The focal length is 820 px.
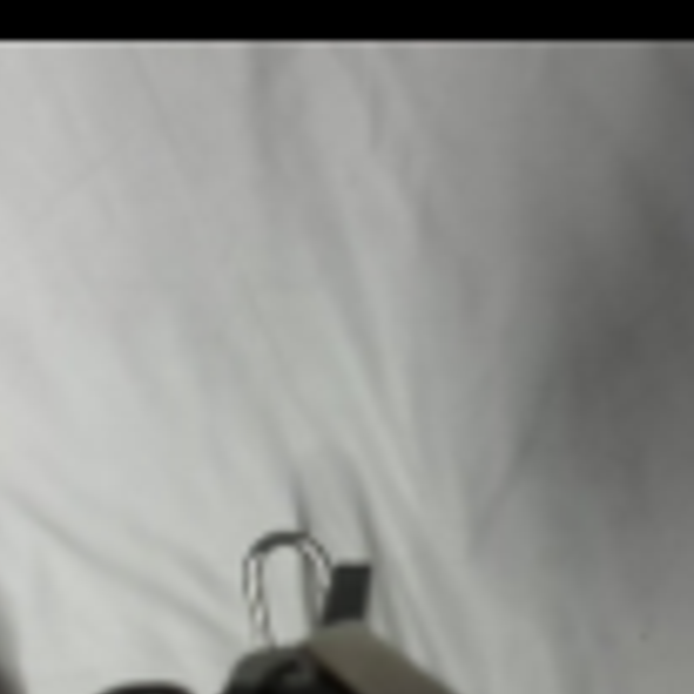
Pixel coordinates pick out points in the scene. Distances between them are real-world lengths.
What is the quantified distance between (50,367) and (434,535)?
146mm

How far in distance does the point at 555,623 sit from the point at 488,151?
0.498 feet

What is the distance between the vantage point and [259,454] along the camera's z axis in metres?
0.279

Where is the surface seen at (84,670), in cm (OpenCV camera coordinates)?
(-9.7, 12.0, 29.8)

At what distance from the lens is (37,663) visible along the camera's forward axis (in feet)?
0.994

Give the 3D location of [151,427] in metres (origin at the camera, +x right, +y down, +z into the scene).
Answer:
(-0.067, 0.029, 0.289)

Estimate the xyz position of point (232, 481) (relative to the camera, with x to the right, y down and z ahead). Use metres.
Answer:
(-0.039, 0.047, 0.281)

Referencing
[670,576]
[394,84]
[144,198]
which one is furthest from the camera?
[144,198]

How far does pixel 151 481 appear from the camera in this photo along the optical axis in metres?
0.289

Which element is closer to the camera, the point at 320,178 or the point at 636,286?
the point at 636,286

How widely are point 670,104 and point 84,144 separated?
186 millimetres

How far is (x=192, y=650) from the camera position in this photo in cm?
28.7

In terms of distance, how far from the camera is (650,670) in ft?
0.807

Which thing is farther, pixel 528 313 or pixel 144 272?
pixel 144 272

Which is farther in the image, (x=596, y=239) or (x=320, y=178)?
(x=320, y=178)

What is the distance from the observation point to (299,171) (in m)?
0.273

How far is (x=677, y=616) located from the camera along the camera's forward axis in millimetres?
244

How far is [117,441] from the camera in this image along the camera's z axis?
292 mm

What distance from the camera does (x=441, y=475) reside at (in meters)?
0.263

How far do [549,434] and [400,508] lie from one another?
0.055 m

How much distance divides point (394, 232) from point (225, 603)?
14.0 centimetres

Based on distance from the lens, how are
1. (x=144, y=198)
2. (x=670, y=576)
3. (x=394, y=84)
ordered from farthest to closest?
(x=144, y=198) → (x=394, y=84) → (x=670, y=576)

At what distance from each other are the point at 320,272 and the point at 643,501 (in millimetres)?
127
